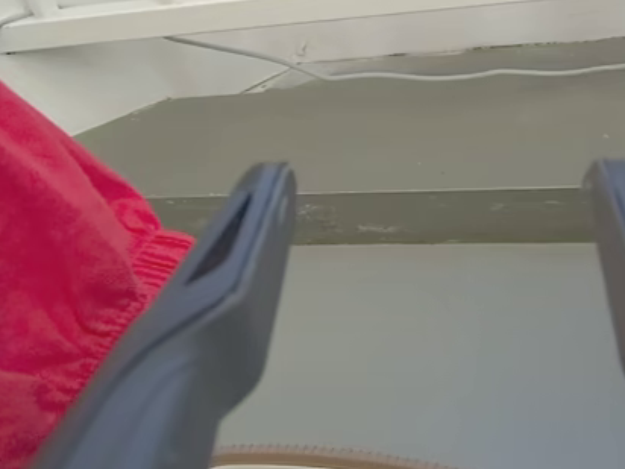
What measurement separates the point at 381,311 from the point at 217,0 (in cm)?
40.3

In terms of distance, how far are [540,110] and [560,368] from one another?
318mm

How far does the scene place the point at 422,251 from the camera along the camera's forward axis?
809 mm

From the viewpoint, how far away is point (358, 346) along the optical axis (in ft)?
2.427

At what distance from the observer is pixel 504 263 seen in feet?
2.484

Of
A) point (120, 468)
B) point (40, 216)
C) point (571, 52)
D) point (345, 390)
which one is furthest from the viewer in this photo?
point (571, 52)

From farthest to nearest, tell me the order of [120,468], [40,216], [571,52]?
[571,52] > [40,216] > [120,468]

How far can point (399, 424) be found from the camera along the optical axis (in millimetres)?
660

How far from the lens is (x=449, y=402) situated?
65.9 cm

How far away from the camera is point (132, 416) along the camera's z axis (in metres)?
0.074

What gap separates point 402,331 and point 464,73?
0.376 m

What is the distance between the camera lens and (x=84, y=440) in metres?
0.072

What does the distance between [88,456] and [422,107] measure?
2.842 feet

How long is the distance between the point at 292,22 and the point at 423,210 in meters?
0.265

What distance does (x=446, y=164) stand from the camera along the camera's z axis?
79.9 centimetres

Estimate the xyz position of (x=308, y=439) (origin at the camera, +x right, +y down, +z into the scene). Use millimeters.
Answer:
(0, 174, 678)

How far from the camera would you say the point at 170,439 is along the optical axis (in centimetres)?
7.5

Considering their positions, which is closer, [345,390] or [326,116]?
[345,390]

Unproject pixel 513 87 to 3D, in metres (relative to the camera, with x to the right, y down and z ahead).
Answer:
(0.247, -0.178, 0.878)

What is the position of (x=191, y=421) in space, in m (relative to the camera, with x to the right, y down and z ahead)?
(-0.012, 0.019, 0.081)

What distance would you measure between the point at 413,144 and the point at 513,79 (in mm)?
166

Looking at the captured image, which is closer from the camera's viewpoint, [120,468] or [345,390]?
[120,468]
